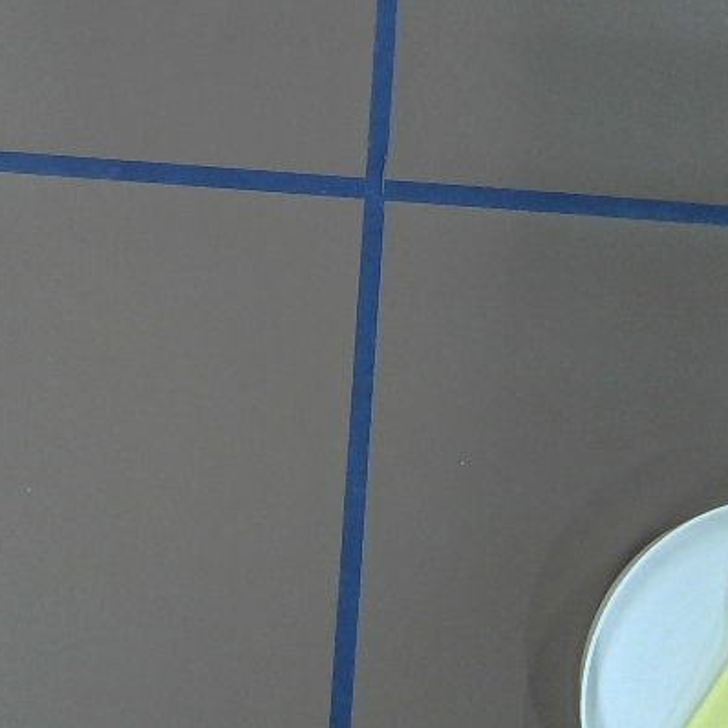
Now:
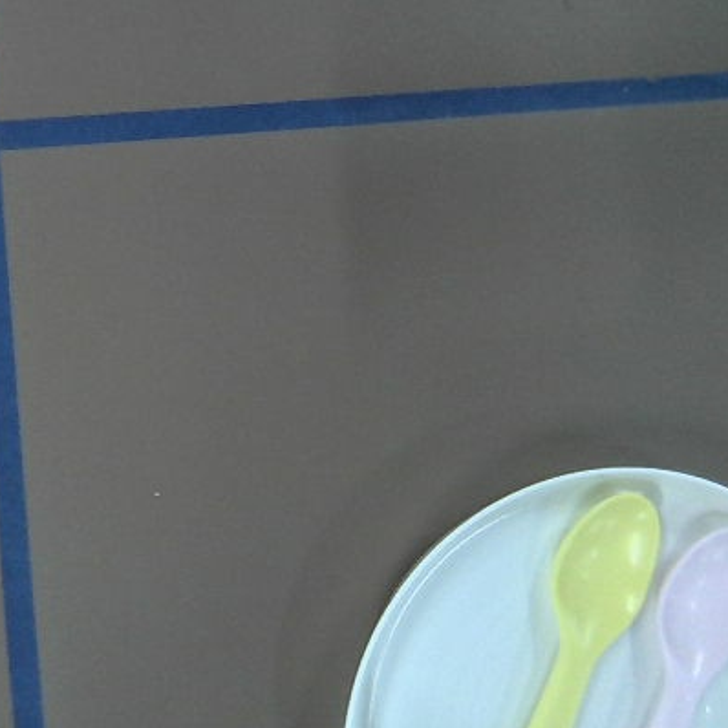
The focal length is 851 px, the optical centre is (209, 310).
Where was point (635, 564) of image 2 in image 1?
out of view
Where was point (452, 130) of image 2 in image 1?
[711, 232]
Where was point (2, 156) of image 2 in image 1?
[387, 205]
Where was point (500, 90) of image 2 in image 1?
out of view
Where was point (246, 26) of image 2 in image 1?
[571, 137]
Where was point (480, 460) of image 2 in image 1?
[701, 478]
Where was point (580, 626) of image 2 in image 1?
out of view
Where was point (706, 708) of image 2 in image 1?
out of view
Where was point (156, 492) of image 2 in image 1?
[460, 462]
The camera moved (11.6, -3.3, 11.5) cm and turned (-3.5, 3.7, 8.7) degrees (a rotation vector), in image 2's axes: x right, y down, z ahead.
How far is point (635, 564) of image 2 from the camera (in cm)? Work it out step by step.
In image 1: out of view, so can't triangulate
Depth ≈ 29.3 cm
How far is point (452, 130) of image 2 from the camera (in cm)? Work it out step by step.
In image 1: (711, 232)
Lens distortion: small
Without the rotation = (711, 232) rotated by (3.5, -3.7, -8.7) degrees = (623, 114)
Parallax in x = 623 − 452 = 171 px
Pixels from centre = 623 − 209 = 414 px
Depth = (focal length × move right − pixels from centre × move ahead) ÷ parallax = (851 × 11.6 − 414 × 11.5) ÷ 171 = (9871.6 − 4761) ÷ 171 = 5110.6 ÷ 171 = 29.9 cm
